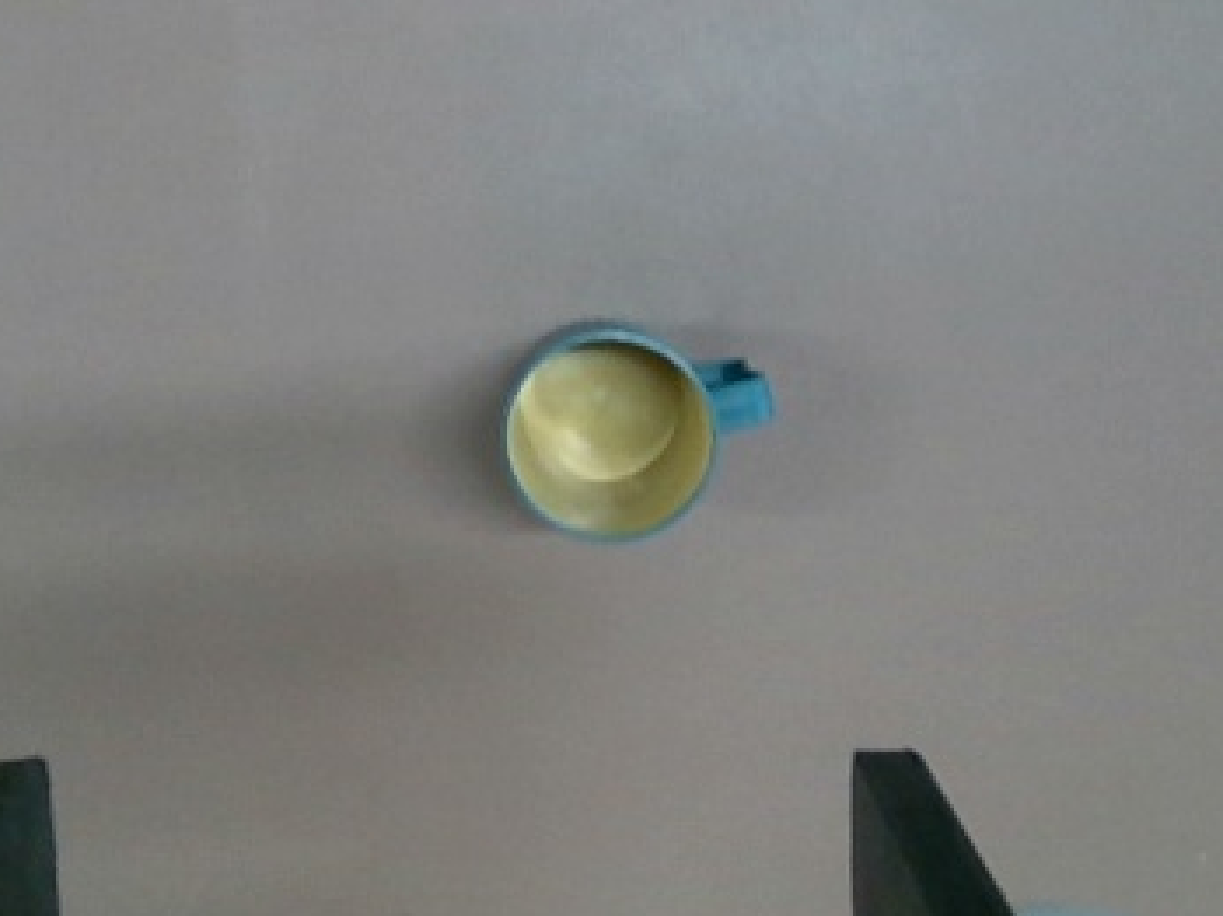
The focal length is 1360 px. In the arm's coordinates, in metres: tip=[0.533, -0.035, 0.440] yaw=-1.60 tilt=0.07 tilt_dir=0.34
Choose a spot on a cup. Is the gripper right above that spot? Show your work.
Cup: pixel (616, 421)
Where the gripper would land: (534, 369)
Error right in the image ~ 0.037 m
Error up in the image ~ -0.025 m
Image right, in the arm's axes = (cos(yaw), sin(yaw)) = (cos(-1.60), sin(-1.60)) = (-0.029, -1.000)
Image up, in the arm's axes = (-sin(yaw), cos(yaw)) = (1.000, -0.029)
Move = error right * image right + error up * image up = 0.037 * (-0.029, -1.000) + (-0.025) * (1.000, -0.029) = (-0.026, -0.036) m
Goal = tip + move = (0.533, -0.035) + (-0.026, -0.036) = (0.507, -0.071) m
Distance to move = sqrt((-0.026)**2 + (-0.036)**2) = 0.044 m
Lined up (within 0.02 m)? 0.044 >= 0.02, so no
